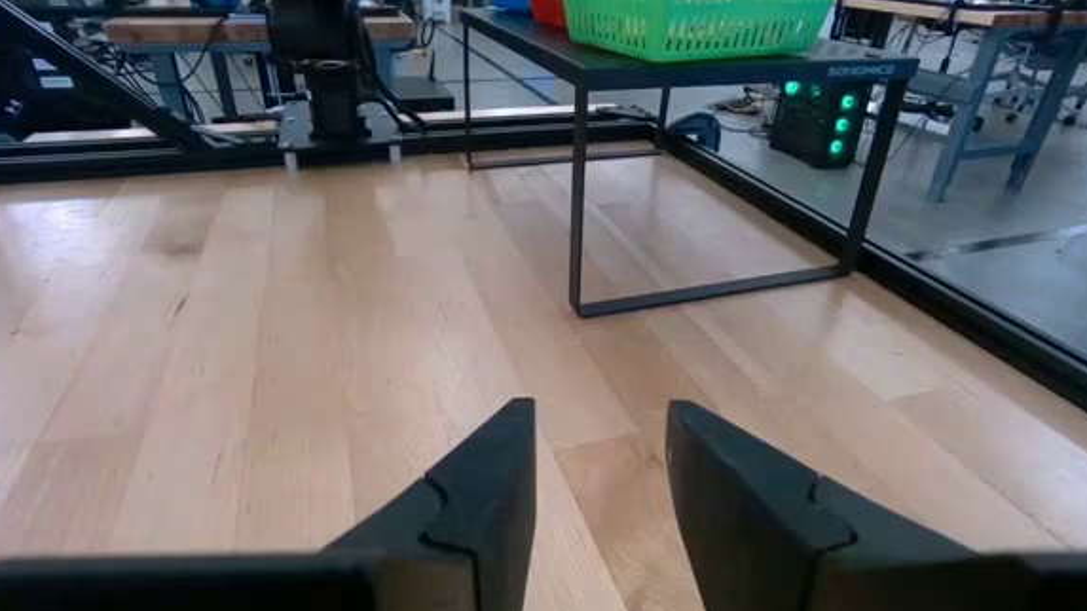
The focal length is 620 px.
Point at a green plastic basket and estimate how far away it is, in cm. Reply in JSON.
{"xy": [661, 21], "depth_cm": 32.0}
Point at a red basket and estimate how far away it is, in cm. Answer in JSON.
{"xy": [547, 18], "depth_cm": 47.0}
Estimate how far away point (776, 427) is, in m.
0.318
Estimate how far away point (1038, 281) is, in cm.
233.7
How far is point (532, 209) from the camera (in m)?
0.561
